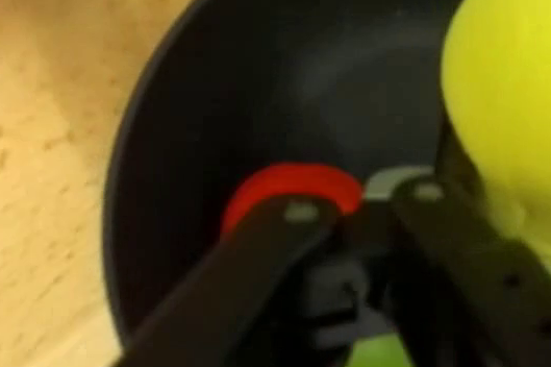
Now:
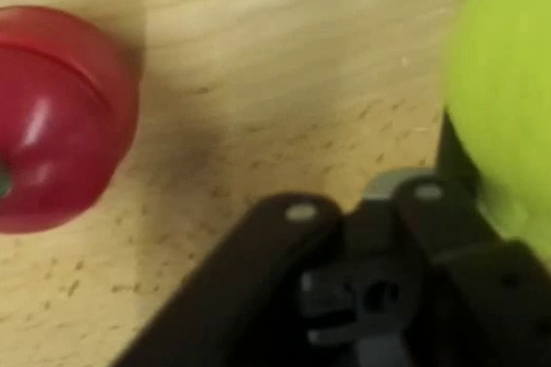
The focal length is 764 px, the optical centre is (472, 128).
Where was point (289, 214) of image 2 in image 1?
on the gripper
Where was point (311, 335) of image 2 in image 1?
on the gripper
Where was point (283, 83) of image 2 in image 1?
out of view
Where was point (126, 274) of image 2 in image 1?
[49, 124]
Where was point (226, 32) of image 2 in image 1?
out of view
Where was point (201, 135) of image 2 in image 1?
out of view
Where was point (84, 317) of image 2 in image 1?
[23, 188]
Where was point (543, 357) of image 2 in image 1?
on the gripper
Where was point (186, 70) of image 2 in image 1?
out of view
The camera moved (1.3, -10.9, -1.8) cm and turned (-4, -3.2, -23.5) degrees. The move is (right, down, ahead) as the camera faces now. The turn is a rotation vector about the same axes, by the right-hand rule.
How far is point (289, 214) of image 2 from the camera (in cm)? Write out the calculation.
Same point in image 1: it moves with the camera, so can't triangulate
Estimated depth ≈ 11.7 cm
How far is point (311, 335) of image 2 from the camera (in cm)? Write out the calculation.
Same point in image 1: it moves with the camera, so can't triangulate
Estimated depth ≈ 11.2 cm
